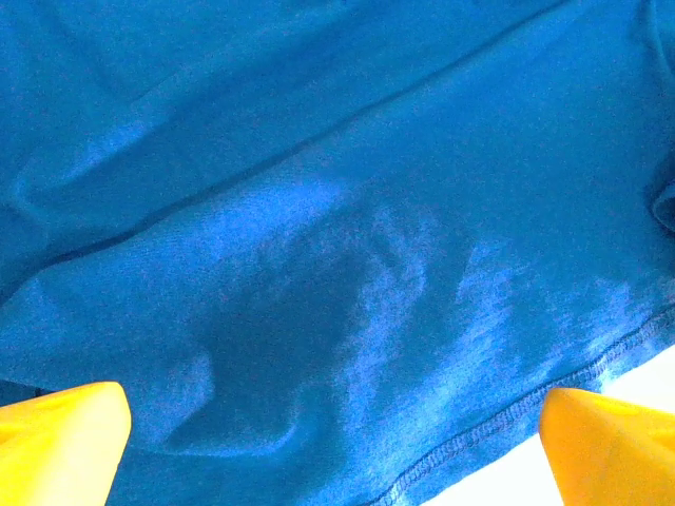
Say the robot moves its gripper 70mm forward in the direction it's pointing. Would the fingertips end up past where they'd be level with the cloth seen at column 335, row 229?

No

State whether the gripper appears to the left or right of the stitched hem seen at column 657, row 324 in the photo.

Left

Left or right: which way does the stitched hem seen at column 657, row 324 travel to reach the cloth seen at column 335, row 229 in this shot?

Left

